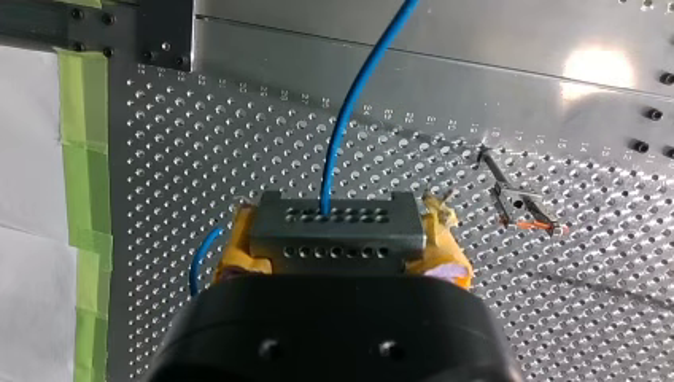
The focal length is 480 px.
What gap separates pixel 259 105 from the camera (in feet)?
1.520

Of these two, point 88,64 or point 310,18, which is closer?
point 310,18

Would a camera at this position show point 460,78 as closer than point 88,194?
Yes

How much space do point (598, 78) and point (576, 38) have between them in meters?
0.040

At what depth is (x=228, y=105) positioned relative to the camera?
0.467 metres

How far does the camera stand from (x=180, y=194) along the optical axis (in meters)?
0.508

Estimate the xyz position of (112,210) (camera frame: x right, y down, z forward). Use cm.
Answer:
(-24.7, 0.7, 52.4)

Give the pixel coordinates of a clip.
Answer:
(522, 210)

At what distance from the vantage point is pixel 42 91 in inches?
19.13

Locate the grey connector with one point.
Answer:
(337,229)

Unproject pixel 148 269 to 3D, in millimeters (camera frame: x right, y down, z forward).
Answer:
(-216, 74, 545)

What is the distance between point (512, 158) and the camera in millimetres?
455

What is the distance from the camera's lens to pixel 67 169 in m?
0.513

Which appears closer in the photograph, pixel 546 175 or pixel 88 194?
pixel 546 175

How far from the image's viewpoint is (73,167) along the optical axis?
1.680 ft

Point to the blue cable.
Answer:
[350,102]

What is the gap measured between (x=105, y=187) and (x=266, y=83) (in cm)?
21.3

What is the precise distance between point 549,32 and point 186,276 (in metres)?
0.438

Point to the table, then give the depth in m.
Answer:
(239, 159), 0.485 m

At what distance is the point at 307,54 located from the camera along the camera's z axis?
0.441m

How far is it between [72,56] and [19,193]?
0.173 meters
